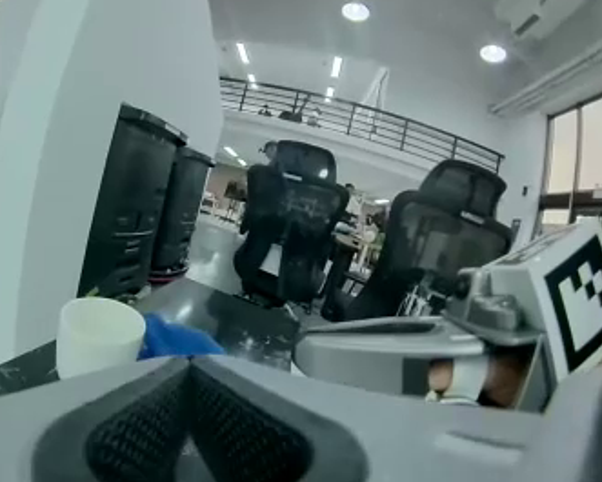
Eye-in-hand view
additional distance the spot at pixel [321, 173] beyond the spot at pixel [120, 148] ... 0.44m
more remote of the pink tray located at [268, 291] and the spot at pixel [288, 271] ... pink tray not found
cloth visible ... true
